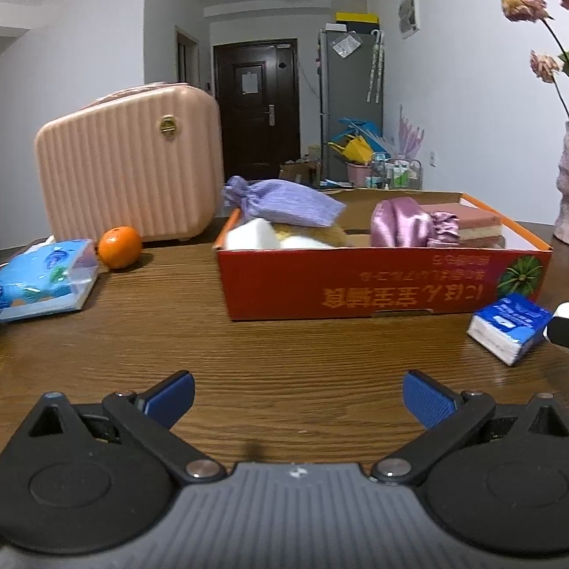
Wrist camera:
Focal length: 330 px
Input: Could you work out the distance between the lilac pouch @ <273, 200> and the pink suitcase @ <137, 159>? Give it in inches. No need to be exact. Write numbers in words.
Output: Nine inches.
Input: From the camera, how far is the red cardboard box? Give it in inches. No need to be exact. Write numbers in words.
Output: Eleven inches.
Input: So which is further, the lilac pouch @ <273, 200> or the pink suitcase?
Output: The pink suitcase.
